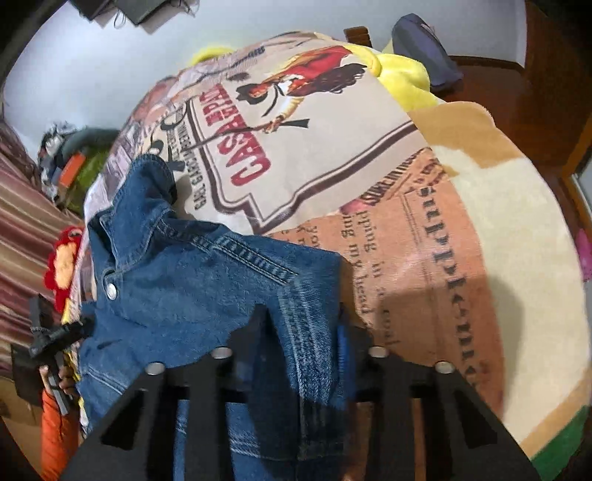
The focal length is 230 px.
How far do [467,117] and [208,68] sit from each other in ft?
1.825

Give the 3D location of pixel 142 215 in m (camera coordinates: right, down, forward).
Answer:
(-0.135, -0.030, 0.163)

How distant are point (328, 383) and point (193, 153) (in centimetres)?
24.8

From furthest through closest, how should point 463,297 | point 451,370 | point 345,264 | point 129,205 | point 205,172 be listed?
point 205,172
point 129,205
point 345,264
point 463,297
point 451,370

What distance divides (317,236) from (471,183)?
0.110 m

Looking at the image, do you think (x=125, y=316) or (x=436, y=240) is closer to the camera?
(x=436, y=240)

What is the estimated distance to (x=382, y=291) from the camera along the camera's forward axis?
114 millimetres

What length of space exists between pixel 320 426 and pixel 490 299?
105 mm

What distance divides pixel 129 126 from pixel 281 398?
758 millimetres

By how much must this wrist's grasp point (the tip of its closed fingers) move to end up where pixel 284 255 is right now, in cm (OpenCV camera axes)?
(-0.9, -3.3, 0.6)

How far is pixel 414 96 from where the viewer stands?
0.174 metres

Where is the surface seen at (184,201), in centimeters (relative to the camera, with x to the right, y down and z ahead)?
(-11.3, -4.7, 20.3)

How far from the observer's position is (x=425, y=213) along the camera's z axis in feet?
0.383

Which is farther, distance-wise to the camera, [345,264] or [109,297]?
[109,297]

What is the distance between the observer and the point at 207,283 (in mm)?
150

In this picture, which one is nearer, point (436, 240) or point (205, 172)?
point (436, 240)

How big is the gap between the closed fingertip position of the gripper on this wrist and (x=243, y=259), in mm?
49

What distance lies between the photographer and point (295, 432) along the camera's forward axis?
3.20 inches

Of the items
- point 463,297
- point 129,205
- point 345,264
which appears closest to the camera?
point 463,297

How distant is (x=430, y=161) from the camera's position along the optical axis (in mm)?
127

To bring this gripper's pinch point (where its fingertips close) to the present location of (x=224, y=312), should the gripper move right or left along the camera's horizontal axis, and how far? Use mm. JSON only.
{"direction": "left", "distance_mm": 49}

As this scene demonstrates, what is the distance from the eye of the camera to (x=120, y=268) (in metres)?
0.186

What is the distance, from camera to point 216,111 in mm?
227

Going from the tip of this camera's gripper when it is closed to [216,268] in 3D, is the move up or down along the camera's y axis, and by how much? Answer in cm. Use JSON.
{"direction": "up", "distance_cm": 2.4}

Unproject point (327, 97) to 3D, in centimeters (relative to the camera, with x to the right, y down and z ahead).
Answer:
(2.9, -15.2, 19.0)

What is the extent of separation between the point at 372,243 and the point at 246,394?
0.101m

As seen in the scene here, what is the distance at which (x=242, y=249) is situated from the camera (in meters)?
0.144
